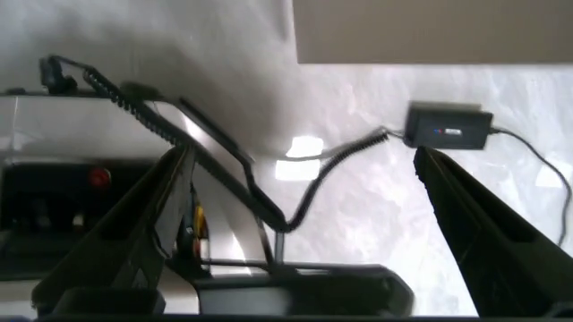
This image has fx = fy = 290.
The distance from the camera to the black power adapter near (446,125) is seventy centimetres.
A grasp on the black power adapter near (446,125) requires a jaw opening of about twelve centimetres.
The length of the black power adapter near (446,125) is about twenty-one centimetres.
